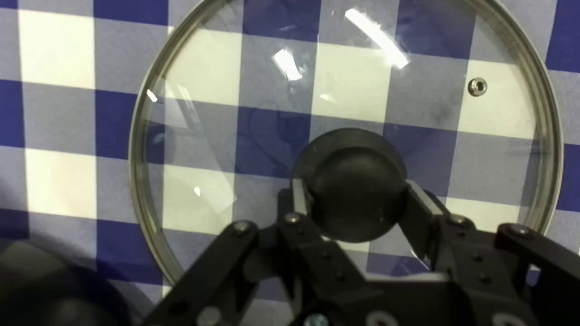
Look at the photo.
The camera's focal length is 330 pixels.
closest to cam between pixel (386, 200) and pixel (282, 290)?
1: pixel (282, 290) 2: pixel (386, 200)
2
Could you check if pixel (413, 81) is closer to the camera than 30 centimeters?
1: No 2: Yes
2
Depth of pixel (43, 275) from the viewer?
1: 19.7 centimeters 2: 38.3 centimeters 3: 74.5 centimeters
1
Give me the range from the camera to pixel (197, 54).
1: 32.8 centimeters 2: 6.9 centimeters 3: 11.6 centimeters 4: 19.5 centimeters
4
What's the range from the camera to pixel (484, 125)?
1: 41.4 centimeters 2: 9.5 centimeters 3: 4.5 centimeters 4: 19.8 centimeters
4
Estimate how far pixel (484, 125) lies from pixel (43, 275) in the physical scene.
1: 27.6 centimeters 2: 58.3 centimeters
1
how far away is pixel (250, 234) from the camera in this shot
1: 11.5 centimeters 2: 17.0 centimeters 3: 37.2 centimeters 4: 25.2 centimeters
1
